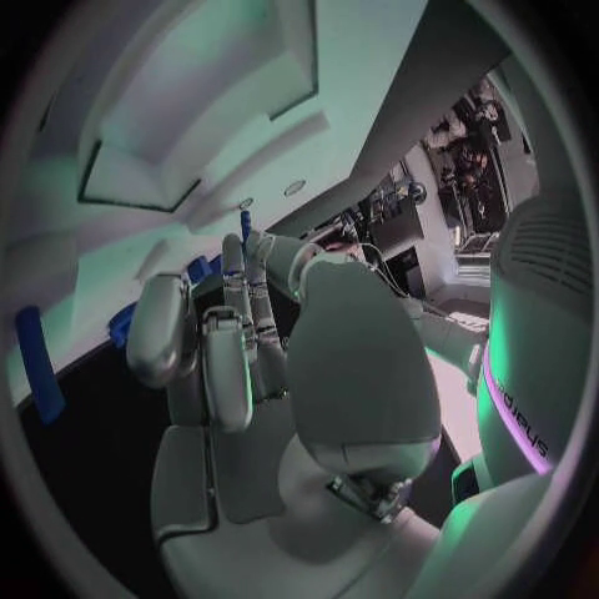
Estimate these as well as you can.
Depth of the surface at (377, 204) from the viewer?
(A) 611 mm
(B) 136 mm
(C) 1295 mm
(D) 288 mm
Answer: C
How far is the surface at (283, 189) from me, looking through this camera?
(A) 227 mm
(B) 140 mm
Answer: B
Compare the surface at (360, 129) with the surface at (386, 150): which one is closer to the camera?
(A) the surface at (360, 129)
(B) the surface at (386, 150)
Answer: A
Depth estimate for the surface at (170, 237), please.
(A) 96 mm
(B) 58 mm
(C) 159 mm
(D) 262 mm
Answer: A
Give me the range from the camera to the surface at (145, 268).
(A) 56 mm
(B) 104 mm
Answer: B
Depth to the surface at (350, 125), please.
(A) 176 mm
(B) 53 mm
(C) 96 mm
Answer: C
